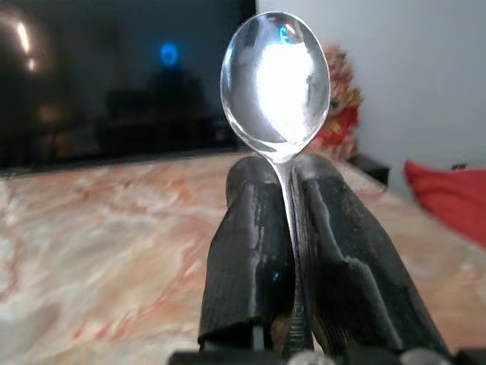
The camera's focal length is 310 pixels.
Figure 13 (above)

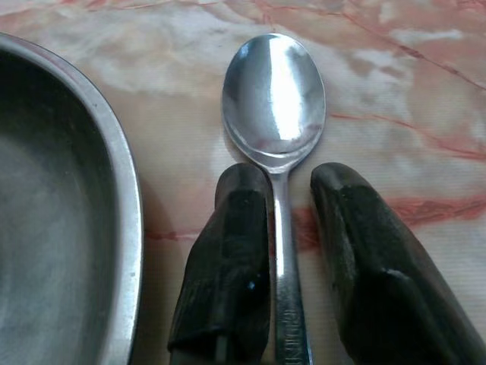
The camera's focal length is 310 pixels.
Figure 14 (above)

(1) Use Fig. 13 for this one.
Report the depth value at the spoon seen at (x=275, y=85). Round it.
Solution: 0.10 m.
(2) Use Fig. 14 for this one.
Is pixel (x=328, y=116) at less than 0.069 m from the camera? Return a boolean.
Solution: False
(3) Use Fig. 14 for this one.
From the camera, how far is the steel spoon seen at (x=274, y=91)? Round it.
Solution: 0.12 m.
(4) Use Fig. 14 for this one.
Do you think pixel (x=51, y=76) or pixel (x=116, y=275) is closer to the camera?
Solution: Pixel (x=116, y=275).
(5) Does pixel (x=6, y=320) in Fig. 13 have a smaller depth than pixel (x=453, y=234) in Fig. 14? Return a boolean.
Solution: False
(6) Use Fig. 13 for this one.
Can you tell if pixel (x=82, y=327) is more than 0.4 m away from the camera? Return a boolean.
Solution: False
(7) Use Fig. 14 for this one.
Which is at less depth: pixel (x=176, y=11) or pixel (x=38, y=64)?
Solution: Pixel (x=38, y=64).
